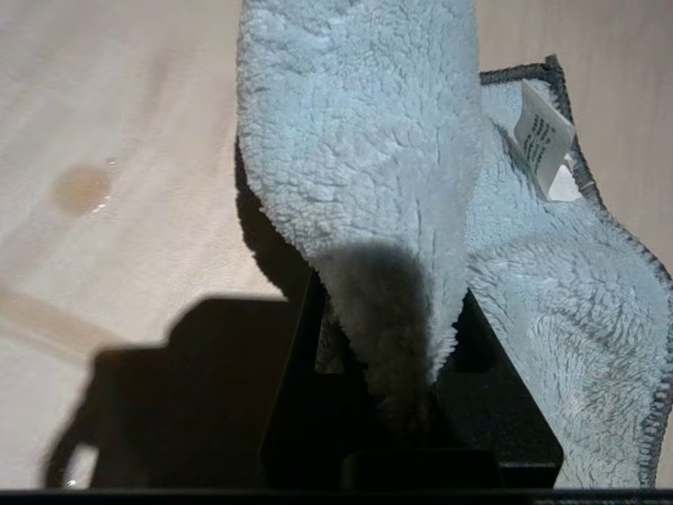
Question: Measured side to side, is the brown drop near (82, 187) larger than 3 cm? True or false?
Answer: false

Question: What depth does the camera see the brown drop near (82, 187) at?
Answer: approximately 123 mm

